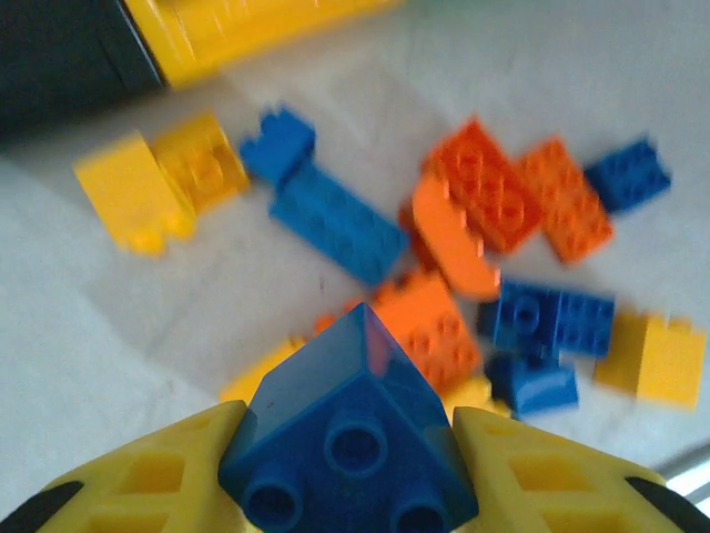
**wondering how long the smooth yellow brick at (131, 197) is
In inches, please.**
1.8

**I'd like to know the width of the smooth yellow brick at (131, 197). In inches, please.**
1.2

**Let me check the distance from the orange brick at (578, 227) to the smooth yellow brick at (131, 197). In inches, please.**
8.5

